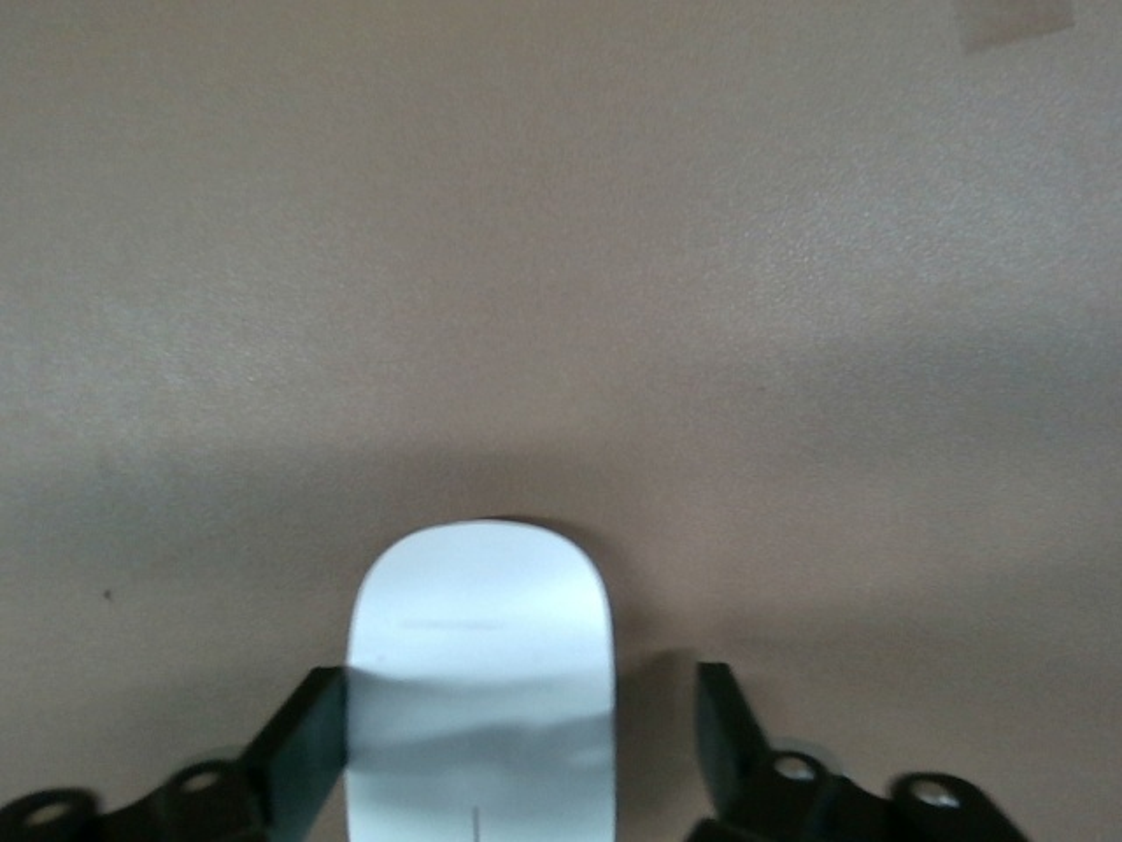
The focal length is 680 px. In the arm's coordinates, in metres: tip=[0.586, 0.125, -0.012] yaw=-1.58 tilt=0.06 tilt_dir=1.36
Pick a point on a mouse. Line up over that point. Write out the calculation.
Mouse: at (484, 649)
Going straight down, the gripper lands at: (523, 685)
Gap right in the image: about -0.003 m
Gap up in the image: about 0.020 m
Image right, in the arm's axes = (cos(yaw), sin(yaw)) = (cos(-1.58), sin(-1.58)) = (-0.009, -1.000)
Image up, in the arm's axes = (-sin(yaw), cos(yaw)) = (1.000, -0.009)
Move = gap right * image right + gap up * image up = -0.003 * (-0.009, -1.000) + 0.020 * (1.000, -0.009) = (0.020, 0.003) m
Target = tip + move = (0.586, 0.125) + (0.020, 0.003) = (0.606, 0.128) m
Length of the move = sqrt(0.020^2 + 0.003^2) = 0.02022 m
Already lined up (within 0.02 m)? 0.02022 >= 0.02, so no
